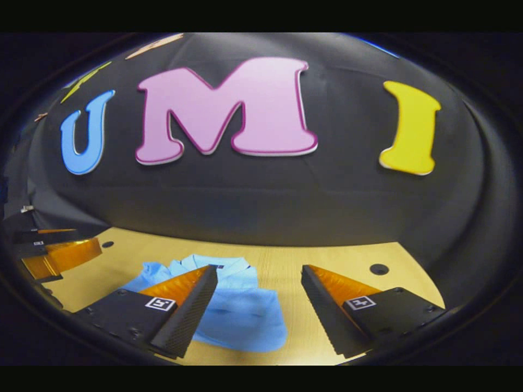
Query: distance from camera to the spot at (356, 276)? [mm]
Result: ~307 millimeters
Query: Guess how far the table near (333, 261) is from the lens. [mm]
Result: ~379 millimeters
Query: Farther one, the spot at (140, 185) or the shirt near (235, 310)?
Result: the spot at (140, 185)
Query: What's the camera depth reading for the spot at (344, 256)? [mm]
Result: ~394 millimeters
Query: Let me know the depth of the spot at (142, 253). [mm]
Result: ~382 millimeters
